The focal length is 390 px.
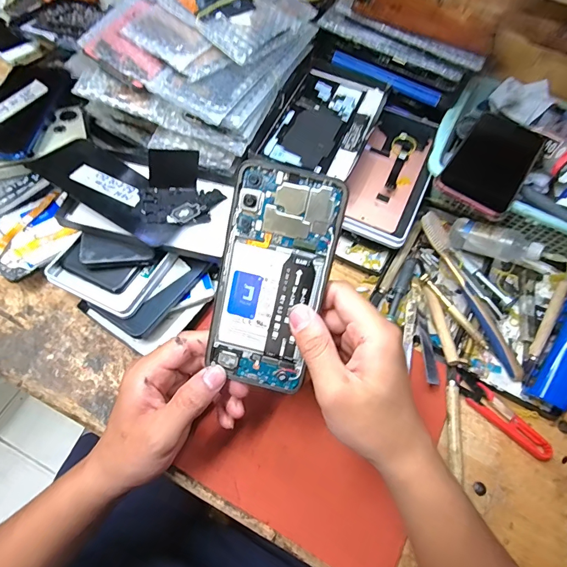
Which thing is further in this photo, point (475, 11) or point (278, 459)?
point (475, 11)

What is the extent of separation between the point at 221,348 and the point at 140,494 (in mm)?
258

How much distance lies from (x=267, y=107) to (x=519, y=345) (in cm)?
36.3

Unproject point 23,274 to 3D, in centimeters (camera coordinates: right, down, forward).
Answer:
(-26.1, -0.9, 38.8)

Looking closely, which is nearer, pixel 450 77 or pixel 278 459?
pixel 278 459

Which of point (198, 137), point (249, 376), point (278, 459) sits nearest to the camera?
point (249, 376)

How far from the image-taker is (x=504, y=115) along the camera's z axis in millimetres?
474

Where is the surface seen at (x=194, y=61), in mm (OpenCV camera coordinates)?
(-84, -210, 365)

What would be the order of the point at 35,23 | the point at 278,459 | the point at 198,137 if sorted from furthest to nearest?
1. the point at 35,23
2. the point at 198,137
3. the point at 278,459

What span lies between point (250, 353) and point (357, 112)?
1.036 feet

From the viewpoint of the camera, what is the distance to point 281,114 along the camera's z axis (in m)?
0.437

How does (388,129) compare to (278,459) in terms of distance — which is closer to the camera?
(278,459)

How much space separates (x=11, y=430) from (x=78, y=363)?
0.864 meters

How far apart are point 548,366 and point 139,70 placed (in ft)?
1.584

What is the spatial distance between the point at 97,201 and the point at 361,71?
13.20 inches

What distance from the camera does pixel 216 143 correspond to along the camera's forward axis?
39.0cm

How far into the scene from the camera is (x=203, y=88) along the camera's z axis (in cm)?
36.9

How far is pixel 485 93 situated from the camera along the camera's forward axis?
484mm

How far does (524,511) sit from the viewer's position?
336mm

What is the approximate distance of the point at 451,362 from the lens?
1.220ft

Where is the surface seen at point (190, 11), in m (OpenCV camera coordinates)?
(-0.087, -0.257, 0.366)

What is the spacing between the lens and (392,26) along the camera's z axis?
415 mm

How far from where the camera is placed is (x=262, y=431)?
1.159 ft
